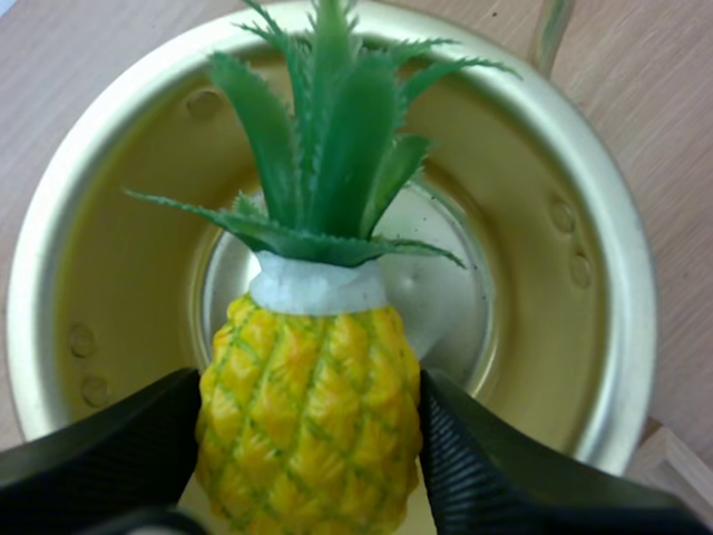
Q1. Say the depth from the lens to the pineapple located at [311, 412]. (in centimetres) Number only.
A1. 8.7

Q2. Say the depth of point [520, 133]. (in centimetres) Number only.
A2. 11.3

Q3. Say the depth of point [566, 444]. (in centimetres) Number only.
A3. 10.4

